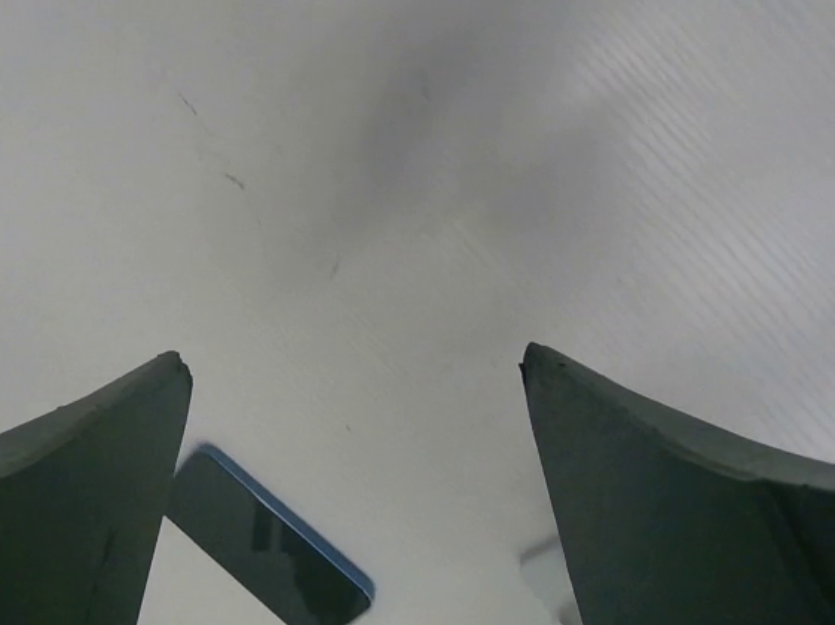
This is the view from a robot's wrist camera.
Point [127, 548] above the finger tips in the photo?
no
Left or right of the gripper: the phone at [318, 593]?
left
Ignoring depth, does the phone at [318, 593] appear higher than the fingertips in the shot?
no
